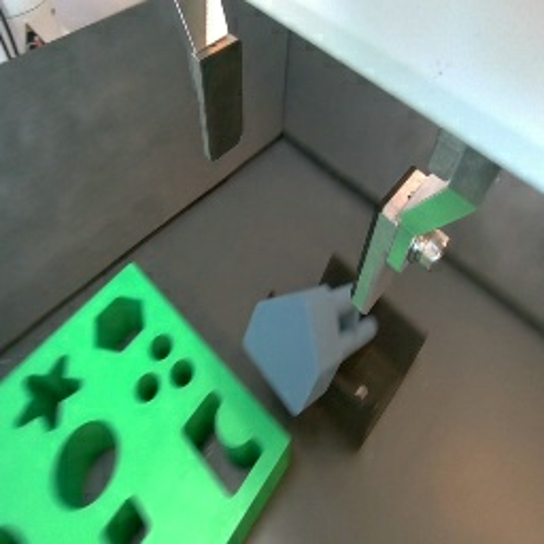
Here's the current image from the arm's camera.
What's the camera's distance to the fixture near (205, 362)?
30.9 centimetres
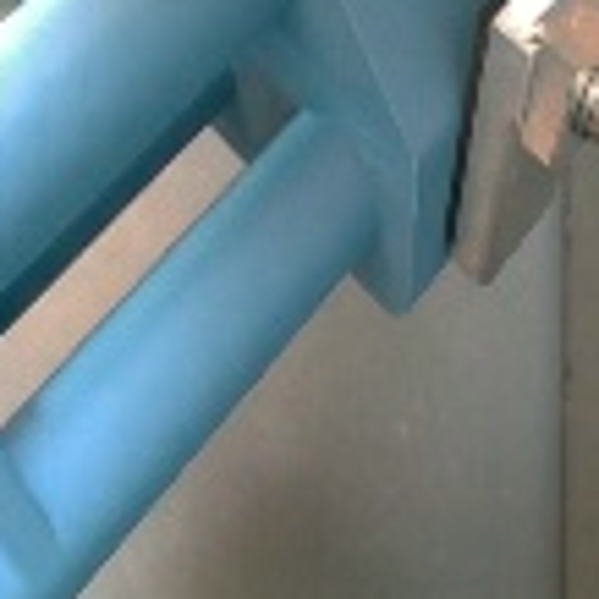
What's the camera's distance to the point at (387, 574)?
22.3 centimetres
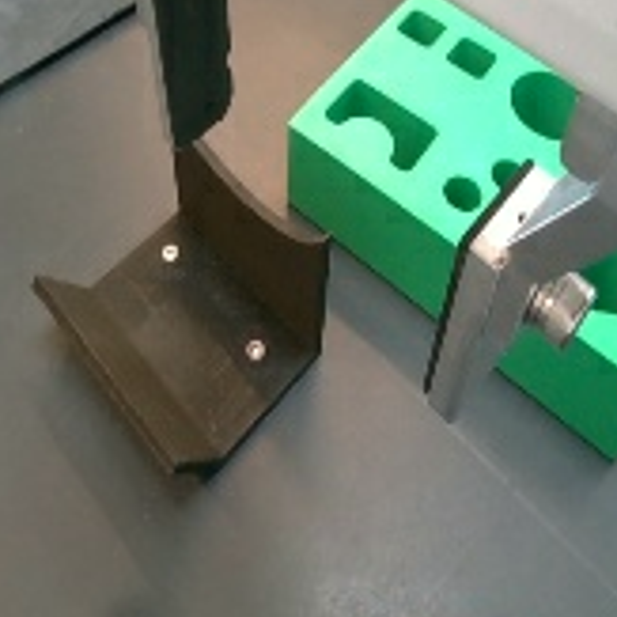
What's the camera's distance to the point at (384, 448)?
31.7 centimetres
